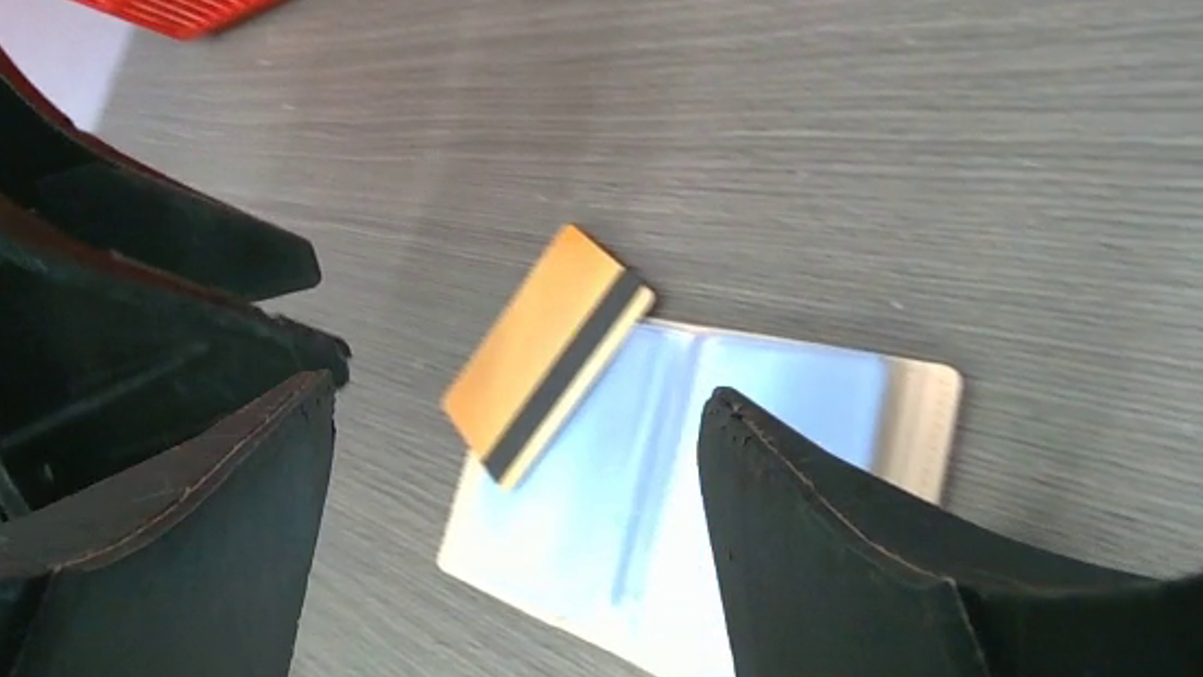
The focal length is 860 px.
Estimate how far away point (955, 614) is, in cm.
6.1
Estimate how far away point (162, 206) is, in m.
0.249
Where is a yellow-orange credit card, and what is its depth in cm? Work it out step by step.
Position in the image: (579, 300)
Edge pixels: (470, 447), (612, 259)
Size in the image = √((612 − 470)² + (447 − 259)²) = 236 px
Physical size ≈ 8.6 cm
Depth = focal length × physical size / size in the image = 860 × 8.6 / 236 = 31.3 cm
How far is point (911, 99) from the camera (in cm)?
24.6
